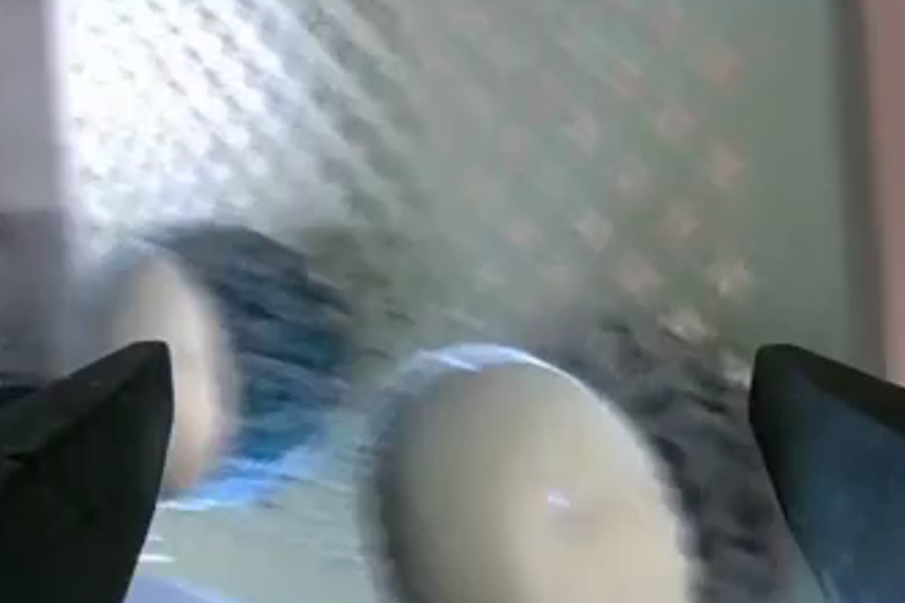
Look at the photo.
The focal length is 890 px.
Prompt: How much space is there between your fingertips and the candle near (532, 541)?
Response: Something like 2.6 cm.

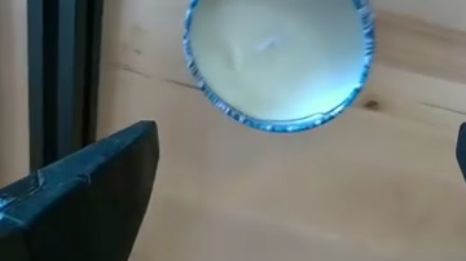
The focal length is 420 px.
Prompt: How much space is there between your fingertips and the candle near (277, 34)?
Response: Something like 3.9 cm.

